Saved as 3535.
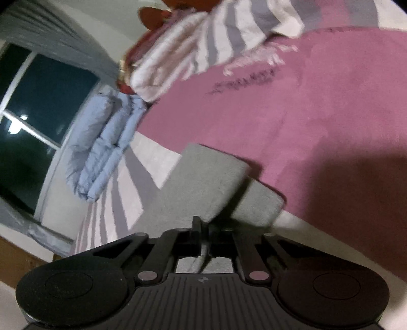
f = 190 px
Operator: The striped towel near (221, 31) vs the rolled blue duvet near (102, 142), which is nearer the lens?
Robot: the striped towel
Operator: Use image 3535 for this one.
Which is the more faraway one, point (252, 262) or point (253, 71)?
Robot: point (253, 71)
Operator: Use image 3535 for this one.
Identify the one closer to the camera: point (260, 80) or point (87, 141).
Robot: point (260, 80)
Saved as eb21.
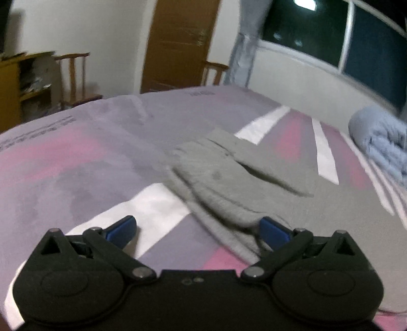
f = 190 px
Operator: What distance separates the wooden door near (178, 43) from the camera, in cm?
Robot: about 162.0cm
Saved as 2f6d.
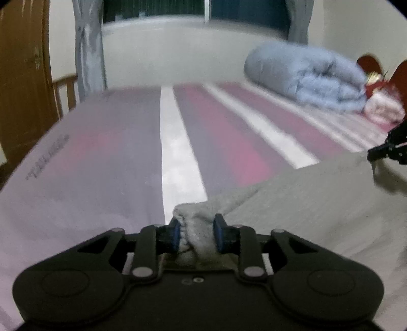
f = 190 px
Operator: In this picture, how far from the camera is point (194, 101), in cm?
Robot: about 58.3cm
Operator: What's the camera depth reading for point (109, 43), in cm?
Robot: about 100.0cm
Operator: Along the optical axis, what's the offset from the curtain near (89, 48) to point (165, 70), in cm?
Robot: about 34.4cm
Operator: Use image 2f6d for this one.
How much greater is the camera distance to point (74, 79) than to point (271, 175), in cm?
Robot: about 75.3cm
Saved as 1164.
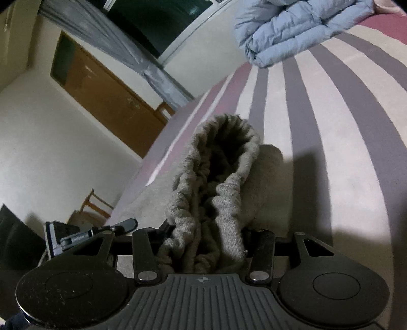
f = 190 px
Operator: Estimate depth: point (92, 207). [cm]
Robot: about 182.1cm
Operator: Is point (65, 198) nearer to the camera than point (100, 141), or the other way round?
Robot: point (65, 198)
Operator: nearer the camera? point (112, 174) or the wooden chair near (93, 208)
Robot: the wooden chair near (93, 208)
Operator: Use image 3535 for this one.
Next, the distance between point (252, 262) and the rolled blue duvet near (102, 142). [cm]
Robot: about 83.7cm
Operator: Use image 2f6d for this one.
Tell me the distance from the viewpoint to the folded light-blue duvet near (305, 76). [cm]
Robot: about 58.3cm
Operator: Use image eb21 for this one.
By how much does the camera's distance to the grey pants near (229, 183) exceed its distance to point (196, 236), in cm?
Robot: about 2.9cm
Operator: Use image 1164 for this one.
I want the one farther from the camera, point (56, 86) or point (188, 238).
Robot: point (56, 86)
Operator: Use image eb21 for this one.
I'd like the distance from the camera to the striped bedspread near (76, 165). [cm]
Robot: about 20.6cm
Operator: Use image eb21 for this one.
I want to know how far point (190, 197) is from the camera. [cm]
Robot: about 19.2cm
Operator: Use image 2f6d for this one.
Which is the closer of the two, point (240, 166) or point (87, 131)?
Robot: point (240, 166)
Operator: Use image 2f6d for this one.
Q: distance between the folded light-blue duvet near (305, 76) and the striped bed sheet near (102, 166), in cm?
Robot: about 74.4cm
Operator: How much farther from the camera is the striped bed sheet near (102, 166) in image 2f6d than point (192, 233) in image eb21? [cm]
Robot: 10.4cm
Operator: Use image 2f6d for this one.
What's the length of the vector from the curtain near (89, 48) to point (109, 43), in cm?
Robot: about 18.1cm
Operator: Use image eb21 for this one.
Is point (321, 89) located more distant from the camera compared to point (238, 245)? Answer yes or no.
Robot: yes
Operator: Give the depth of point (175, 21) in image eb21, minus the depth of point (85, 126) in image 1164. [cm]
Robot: -65.7cm
